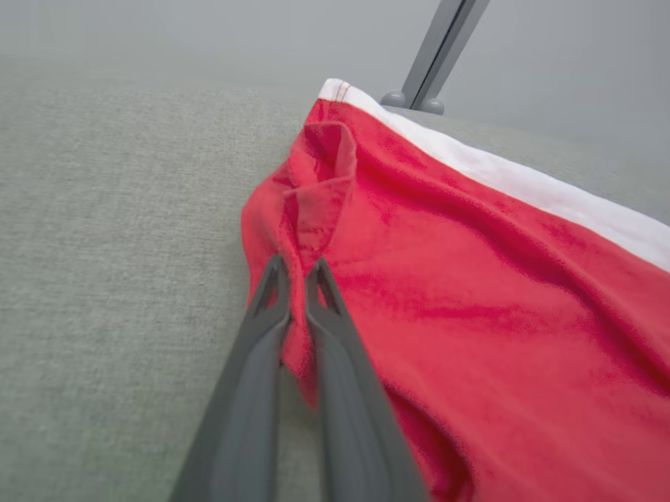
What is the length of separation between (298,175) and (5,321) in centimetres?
12.4

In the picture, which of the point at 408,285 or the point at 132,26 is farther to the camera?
the point at 132,26

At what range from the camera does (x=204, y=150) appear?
17.9cm

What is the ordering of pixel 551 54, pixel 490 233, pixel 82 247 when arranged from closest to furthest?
pixel 82 247 < pixel 490 233 < pixel 551 54

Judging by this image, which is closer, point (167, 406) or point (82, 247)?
point (167, 406)

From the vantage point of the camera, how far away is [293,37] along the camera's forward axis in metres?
0.47

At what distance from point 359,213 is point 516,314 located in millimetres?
86

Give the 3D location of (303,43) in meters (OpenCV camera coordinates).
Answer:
(-0.044, -0.301, 0.482)

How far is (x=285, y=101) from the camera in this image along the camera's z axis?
9.15 inches

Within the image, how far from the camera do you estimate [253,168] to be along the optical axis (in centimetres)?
17.9

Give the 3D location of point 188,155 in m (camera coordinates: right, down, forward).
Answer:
(-0.077, -0.051, 0.173)

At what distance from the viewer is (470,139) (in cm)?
26.8

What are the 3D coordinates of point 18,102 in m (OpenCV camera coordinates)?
(-0.180, -0.085, 0.172)

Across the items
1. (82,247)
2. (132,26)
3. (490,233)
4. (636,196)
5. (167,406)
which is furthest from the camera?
(132,26)

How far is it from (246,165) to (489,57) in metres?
0.52

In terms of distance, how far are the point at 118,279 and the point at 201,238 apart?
0.04 m

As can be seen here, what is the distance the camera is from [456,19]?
0.48m

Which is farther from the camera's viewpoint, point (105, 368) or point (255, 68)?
point (255, 68)

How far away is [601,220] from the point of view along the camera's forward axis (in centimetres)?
23.2

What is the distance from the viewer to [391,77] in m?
0.53

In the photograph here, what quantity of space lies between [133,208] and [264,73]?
44.8 centimetres

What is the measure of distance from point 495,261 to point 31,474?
0.20m

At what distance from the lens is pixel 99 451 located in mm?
92
